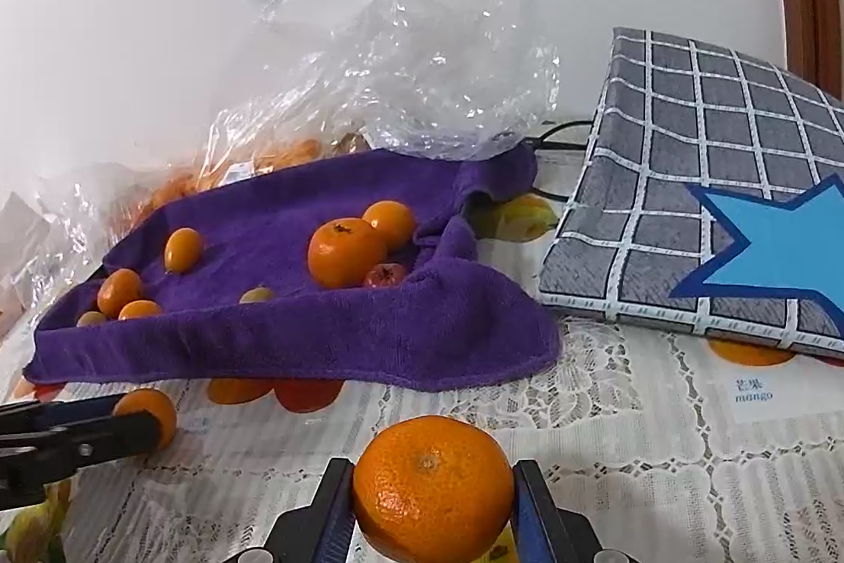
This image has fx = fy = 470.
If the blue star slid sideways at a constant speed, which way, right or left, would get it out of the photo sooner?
right
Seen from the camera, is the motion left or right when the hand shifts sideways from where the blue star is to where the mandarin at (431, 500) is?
left
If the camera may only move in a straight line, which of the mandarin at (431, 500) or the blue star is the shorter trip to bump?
the mandarin
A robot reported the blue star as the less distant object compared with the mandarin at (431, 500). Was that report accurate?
no
